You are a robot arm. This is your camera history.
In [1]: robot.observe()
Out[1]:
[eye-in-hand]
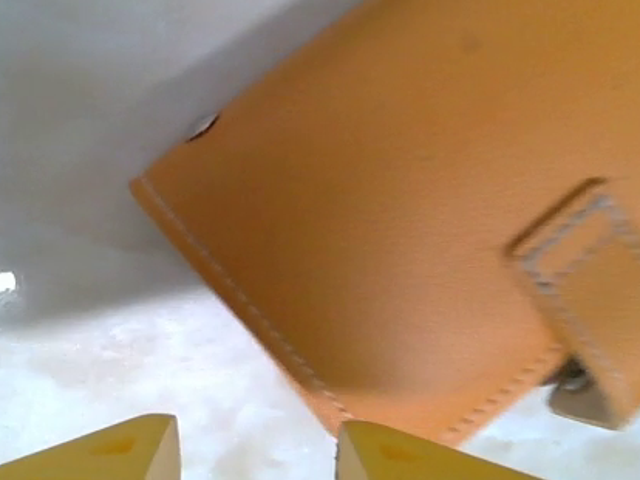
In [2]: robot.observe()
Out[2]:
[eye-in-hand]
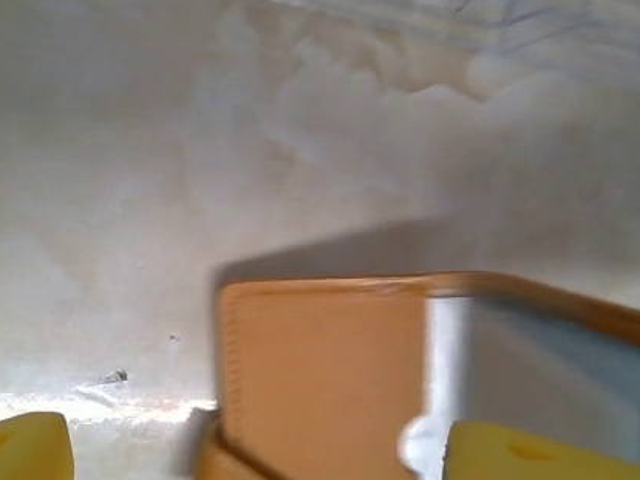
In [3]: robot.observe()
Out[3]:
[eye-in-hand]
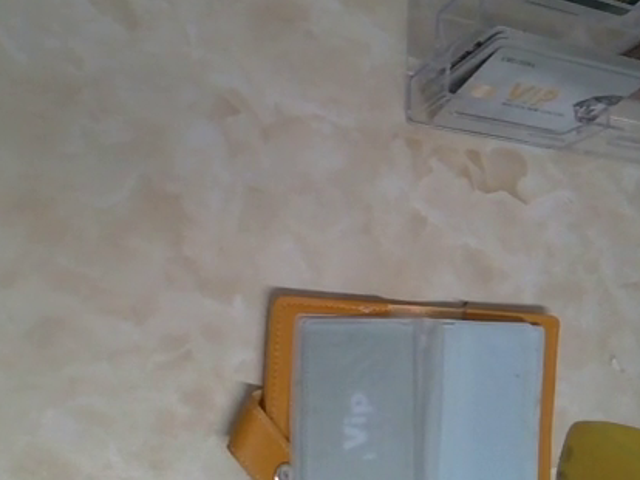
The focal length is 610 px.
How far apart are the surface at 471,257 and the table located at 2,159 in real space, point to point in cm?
22.3
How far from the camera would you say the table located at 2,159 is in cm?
22.3
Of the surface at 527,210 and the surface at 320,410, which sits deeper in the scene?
surface at 527,210
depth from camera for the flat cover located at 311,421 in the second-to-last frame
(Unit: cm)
18.0
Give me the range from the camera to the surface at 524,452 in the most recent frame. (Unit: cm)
31.1
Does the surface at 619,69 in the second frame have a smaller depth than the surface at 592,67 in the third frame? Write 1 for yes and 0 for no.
1
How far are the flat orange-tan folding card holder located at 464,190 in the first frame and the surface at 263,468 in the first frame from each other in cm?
8.1
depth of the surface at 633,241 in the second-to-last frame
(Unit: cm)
22.9
